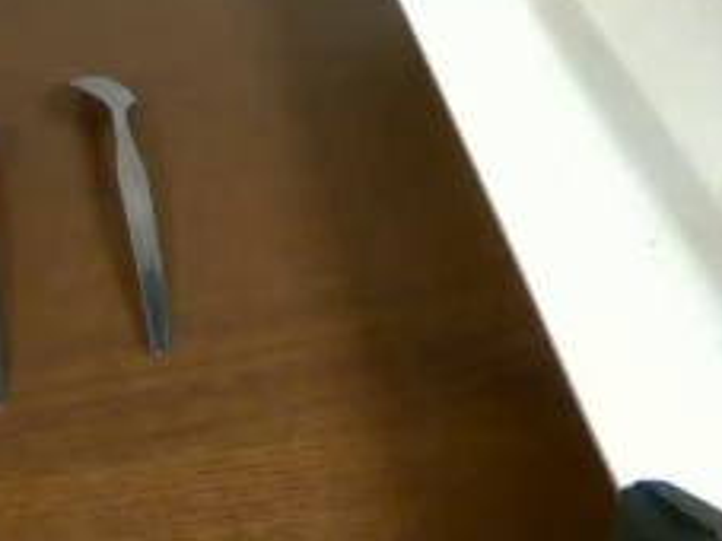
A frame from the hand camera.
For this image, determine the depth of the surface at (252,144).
354 mm
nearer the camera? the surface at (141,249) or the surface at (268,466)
the surface at (268,466)
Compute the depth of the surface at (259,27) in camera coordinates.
401 mm
